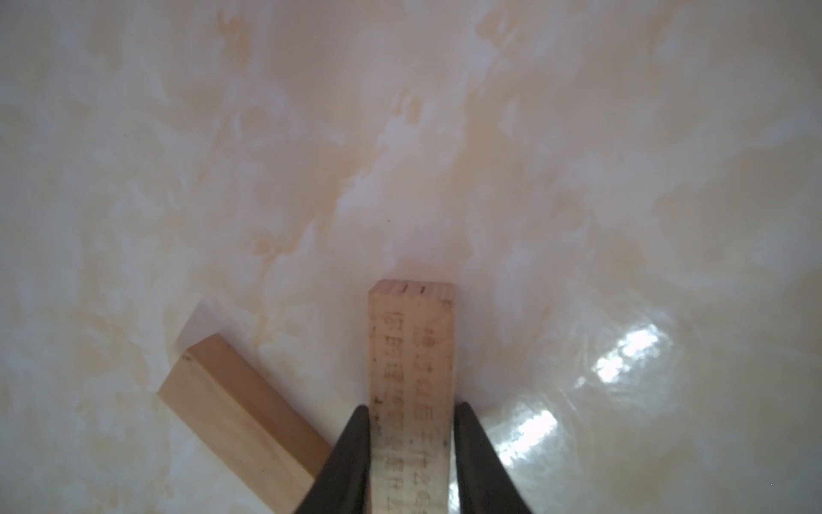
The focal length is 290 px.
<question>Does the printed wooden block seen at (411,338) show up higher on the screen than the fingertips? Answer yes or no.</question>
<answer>yes</answer>
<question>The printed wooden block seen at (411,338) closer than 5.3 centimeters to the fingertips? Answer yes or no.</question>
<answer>yes</answer>
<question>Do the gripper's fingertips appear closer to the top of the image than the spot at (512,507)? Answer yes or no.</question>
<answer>yes</answer>
